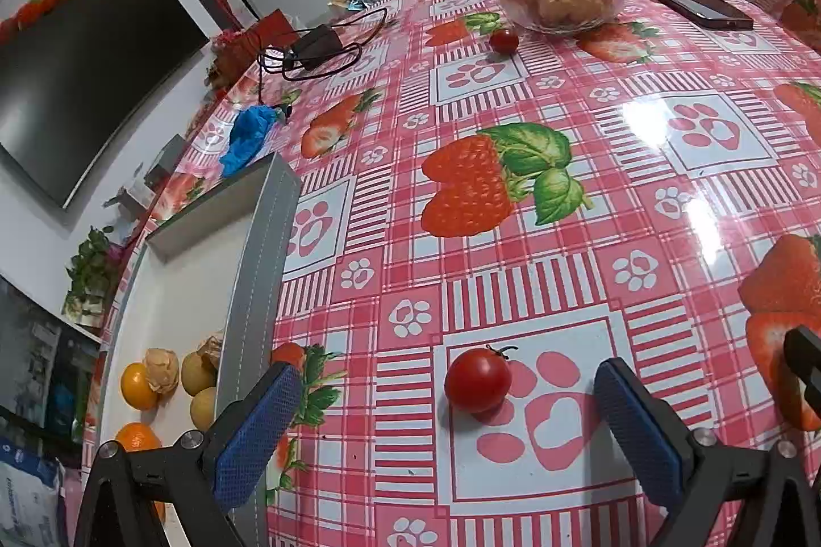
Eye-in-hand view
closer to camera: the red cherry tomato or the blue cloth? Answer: The red cherry tomato.
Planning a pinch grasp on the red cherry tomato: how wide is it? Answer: 2.2 centimeters.
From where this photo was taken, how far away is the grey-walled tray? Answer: 17.4 centimeters.
